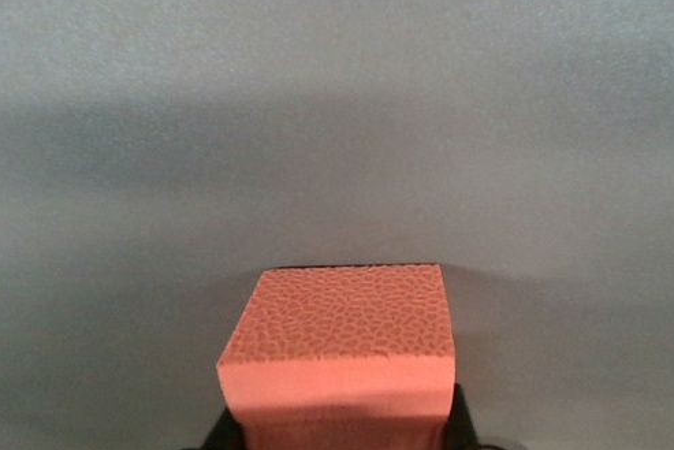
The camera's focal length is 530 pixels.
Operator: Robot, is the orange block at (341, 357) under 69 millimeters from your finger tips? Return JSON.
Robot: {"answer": true}
